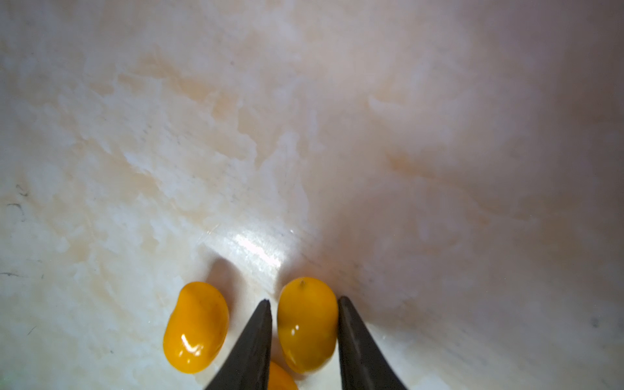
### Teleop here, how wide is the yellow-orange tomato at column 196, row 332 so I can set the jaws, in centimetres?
2.6

